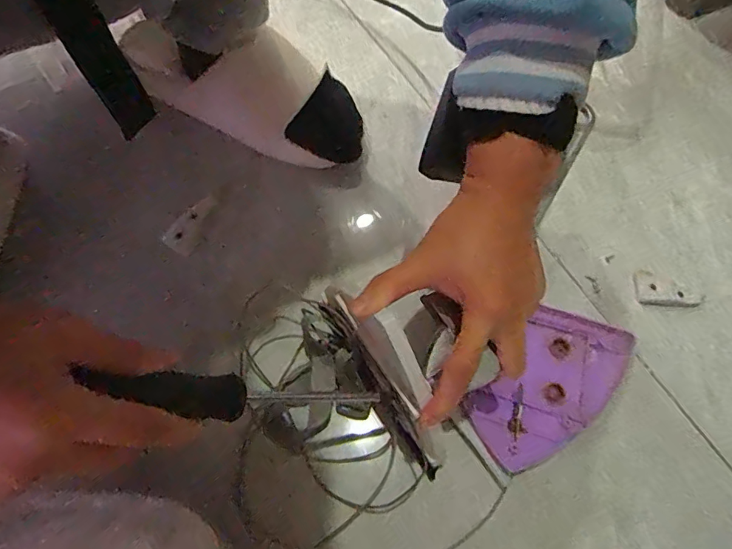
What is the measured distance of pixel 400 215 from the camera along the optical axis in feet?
1.521

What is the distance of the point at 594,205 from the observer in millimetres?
470

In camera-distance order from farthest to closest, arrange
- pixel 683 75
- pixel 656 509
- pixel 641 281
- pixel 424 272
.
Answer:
1. pixel 683 75
2. pixel 641 281
3. pixel 656 509
4. pixel 424 272

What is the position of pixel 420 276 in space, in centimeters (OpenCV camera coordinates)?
(3.1, 0.1, 27.7)

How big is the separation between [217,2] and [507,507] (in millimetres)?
423

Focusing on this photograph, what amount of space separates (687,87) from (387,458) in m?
0.536

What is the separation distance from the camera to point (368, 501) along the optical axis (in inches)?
14.05

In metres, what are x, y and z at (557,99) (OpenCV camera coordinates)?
(0.100, -0.091, 0.250)

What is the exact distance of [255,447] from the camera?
36.4 cm

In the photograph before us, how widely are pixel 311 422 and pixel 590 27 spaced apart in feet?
1.034

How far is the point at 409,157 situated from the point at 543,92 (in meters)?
0.255

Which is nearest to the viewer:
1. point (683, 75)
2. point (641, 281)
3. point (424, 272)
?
point (424, 272)

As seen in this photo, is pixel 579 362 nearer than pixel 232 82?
Yes

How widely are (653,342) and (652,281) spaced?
56 millimetres

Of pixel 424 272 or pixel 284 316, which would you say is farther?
pixel 284 316

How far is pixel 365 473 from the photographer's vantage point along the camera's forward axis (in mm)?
365

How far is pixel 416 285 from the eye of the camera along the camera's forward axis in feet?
0.909

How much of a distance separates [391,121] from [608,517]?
0.405 meters

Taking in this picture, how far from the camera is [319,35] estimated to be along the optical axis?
1.913 feet

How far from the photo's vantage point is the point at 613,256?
450mm

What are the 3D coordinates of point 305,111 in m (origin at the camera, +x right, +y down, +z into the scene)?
(-0.058, -0.158, 0.466)

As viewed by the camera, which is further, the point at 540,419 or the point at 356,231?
the point at 356,231

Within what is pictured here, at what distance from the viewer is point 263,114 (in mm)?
458
